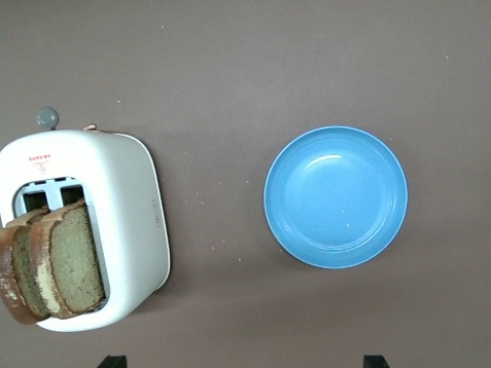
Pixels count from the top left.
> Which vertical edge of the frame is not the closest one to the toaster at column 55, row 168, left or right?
right
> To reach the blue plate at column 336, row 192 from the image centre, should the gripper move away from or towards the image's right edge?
towards
